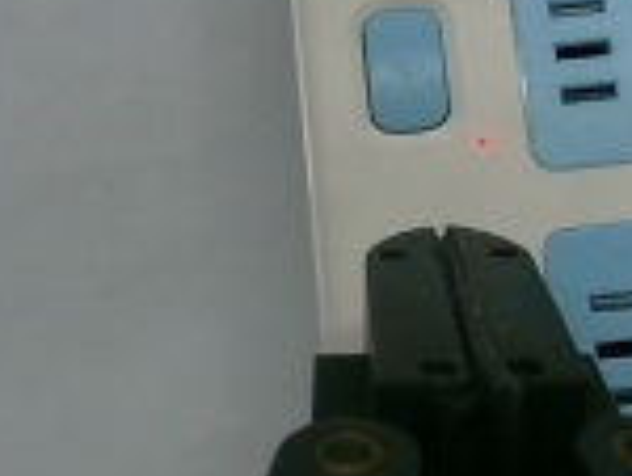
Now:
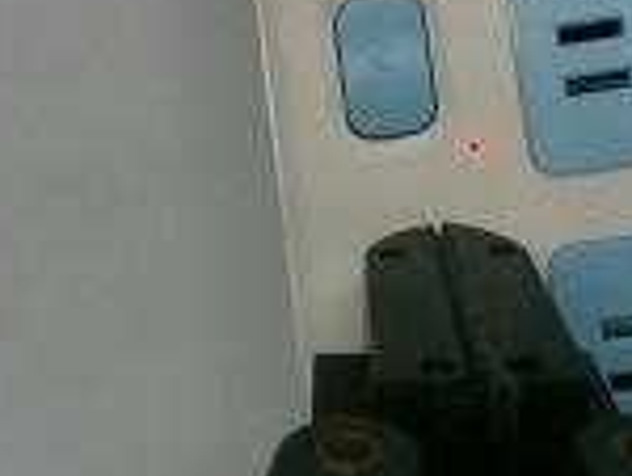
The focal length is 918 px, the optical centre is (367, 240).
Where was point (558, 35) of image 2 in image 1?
[555, 52]
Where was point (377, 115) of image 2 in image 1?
[397, 113]
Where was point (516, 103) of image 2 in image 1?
[518, 107]
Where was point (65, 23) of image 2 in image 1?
[98, 34]
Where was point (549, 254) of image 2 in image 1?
[545, 239]
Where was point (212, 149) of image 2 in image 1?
[230, 153]
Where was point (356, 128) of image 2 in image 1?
[379, 123]
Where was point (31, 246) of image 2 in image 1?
[53, 235]
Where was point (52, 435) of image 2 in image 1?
[62, 413]
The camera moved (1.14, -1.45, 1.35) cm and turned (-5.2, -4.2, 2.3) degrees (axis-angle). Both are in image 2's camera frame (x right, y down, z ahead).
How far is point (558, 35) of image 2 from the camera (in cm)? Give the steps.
Same point in image 1: (555, 52)
Lens distortion: small
Corrected for the turn = (555, 52) rotated by (5.2, 4.2, -2.3) degrees = (622, -50)
Parallax in y = -50 − 35 = -85 px
Pixels from centre = -50 − 240 = -290 px
Depth = (focal length × move down − pixels from centre × move ahead) / parallax = (918 × (-1.45) − (-290) × 1.35) / (-85) = (-1331.1 − (-391.5)) / (-85) = -939.6 / (-85) = 11.1 cm
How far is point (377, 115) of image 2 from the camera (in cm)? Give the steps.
Same point in image 1: (397, 113)
Lens distortion: small
Corrected for the turn = (397, 113) rotated by (5.2, 4.2, -2.3) degrees = (459, 23)
Parallax in y = 23 − 115 = -92 px
Pixels from centre = 23 − 240 = -217 px
Depth = (focal length × move down − pixels from centre × move ahead) / parallax = (918 × (-1.45) − (-217) × 1.35) / (-92) = (-1331.1 − (-292.95)) / (-92) = -1038.15 / (-92) = 11.3 cm
